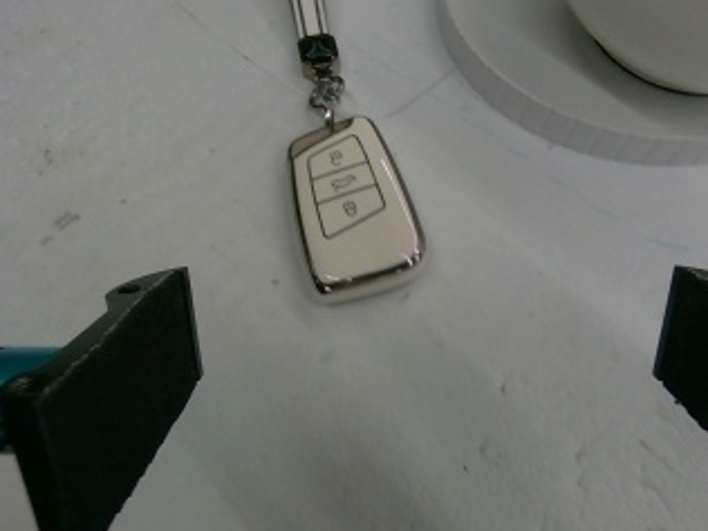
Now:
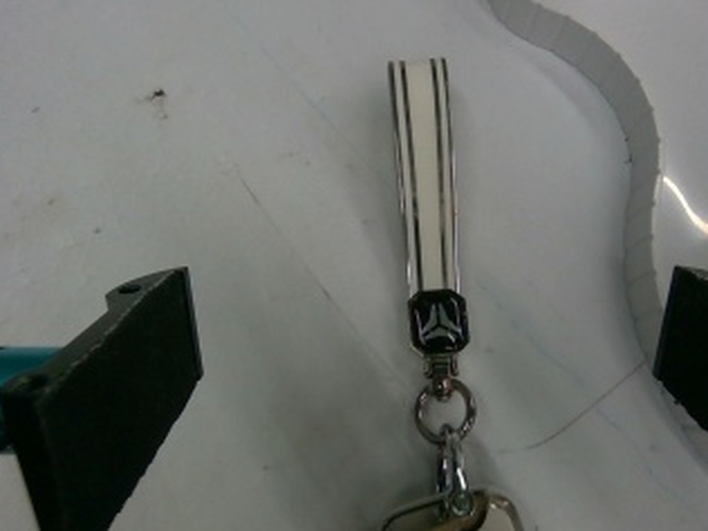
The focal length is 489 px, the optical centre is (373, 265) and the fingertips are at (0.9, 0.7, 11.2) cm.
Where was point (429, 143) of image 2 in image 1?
out of view
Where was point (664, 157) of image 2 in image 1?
out of view
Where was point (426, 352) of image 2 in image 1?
[312, 63]
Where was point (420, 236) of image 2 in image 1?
[302, 7]
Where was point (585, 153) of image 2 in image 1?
out of view
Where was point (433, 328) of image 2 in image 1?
[315, 52]
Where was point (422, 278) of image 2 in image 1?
[306, 30]
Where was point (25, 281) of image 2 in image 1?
[26, 74]
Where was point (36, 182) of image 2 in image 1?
[30, 20]
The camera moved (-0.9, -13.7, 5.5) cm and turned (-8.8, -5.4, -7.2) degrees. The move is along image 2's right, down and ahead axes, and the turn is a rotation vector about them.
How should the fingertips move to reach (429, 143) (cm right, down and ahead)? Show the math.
In image 1: out of view, so can't triangulate
Depth ≈ 13.8 cm
Right of the camera = (x - centre x) · depth / focal length = (429 - 373) · 13.8 / 489 = 1.6 cm
Down from the camera = (y - centre y) · depth / focal length = (143 - 265) · 13.8 / 489 = -3.4 cm
Offset = (right, down, depth) - fingertips = (1.6, -3.4, 13.8) - (0.9, 0.7, 11.2) = (0.7, -4.1, 2.6) cm
Would closing now pinch that exact spot? no
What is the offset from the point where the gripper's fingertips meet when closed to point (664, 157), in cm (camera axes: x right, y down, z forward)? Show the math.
In image 1: out of view, so can't triangulate
Depth ≈ 13.8 cm
Right of the camera = (x - centre x) · depth / focal length = (664 - 373) · 13.8 / 489 = 8.2 cm
Down from the camera = (y - centre y) · depth / focal length = (157 - 265) · 13.8 / 489 = -3.0 cm
Offset = (right, down, depth) - fingertips = (8.2, -3.0, 13.8) - (0.9, 0.7, 11.2) = (7.3, -3.7, 2.6) cm
Would closing now pinch that exact spot? no
